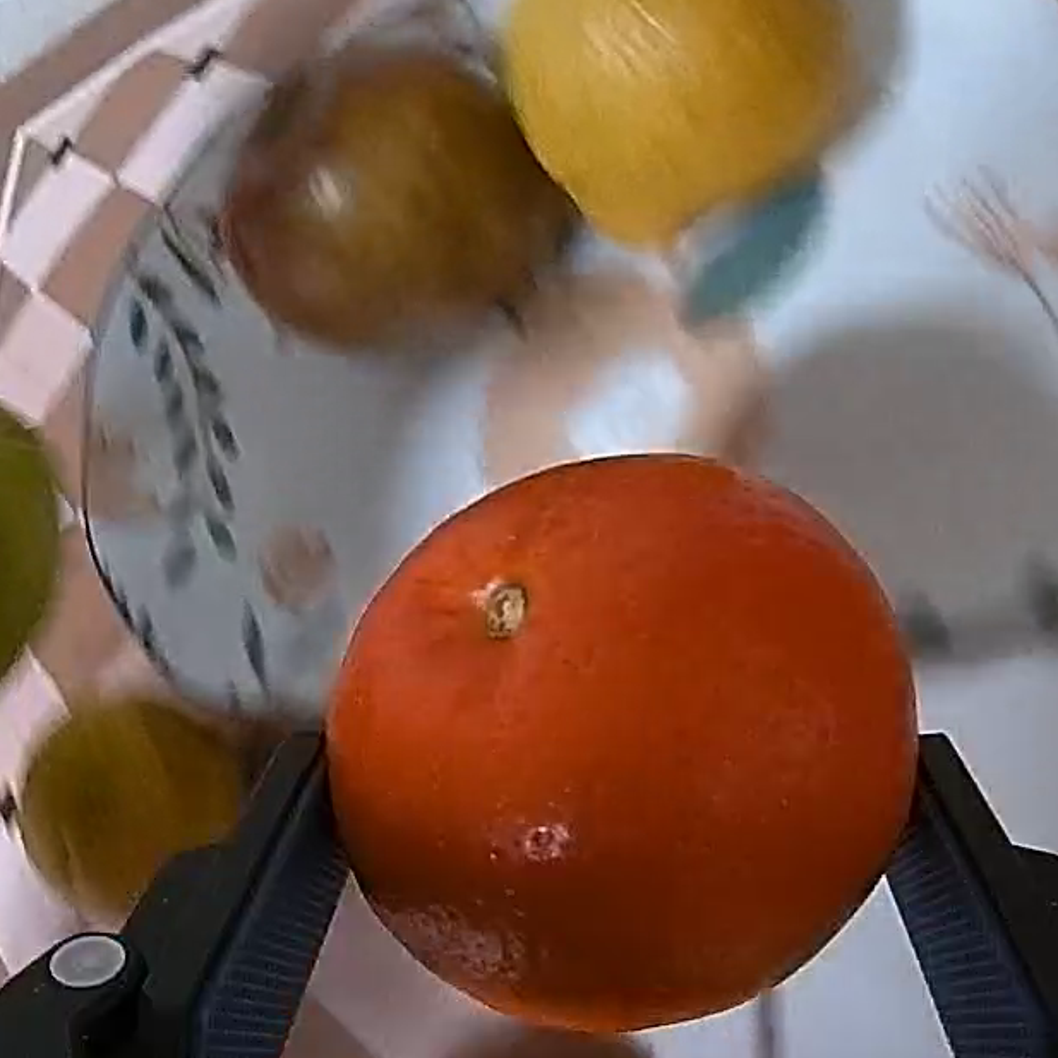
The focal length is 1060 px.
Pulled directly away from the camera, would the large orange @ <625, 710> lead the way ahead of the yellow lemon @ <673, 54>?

No.

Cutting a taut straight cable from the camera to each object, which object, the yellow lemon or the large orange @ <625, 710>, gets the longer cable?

The yellow lemon.

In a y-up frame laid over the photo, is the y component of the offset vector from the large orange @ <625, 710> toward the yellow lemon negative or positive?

Positive.

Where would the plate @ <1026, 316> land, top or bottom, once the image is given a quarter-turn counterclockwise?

Top.

